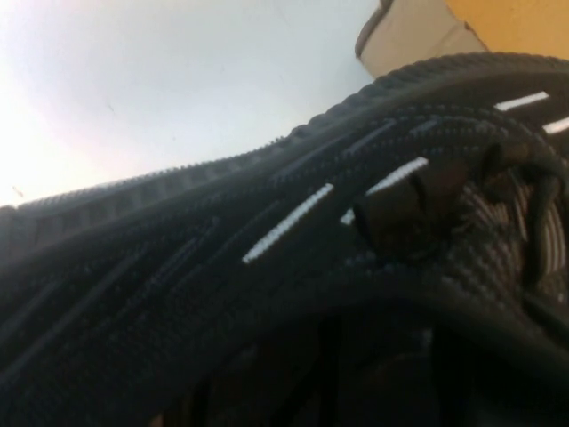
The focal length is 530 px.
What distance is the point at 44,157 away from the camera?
1.166 ft

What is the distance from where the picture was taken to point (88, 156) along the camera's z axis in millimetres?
357

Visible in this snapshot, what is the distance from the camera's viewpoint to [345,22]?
0.365 meters

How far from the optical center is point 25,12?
356 mm

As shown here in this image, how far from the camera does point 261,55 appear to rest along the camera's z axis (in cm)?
36.3

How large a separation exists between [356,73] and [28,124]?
0.220m

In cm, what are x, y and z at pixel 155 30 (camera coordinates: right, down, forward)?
(-8.1, -12.6, 36.0)

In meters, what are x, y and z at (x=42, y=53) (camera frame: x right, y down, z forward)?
(-0.155, -0.109, 0.356)

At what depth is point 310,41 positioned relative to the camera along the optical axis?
1.196 feet

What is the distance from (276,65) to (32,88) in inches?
6.36

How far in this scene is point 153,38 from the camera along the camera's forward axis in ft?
1.179

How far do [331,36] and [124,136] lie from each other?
15.5 cm

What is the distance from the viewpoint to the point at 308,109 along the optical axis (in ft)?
1.194

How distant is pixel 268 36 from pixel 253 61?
0.064 ft

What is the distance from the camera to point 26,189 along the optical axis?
0.354 metres

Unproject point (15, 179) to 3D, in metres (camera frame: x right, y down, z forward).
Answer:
(-0.171, -0.026, 0.354)

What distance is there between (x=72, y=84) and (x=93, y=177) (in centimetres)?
6.3

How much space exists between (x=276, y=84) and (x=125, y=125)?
10.5cm
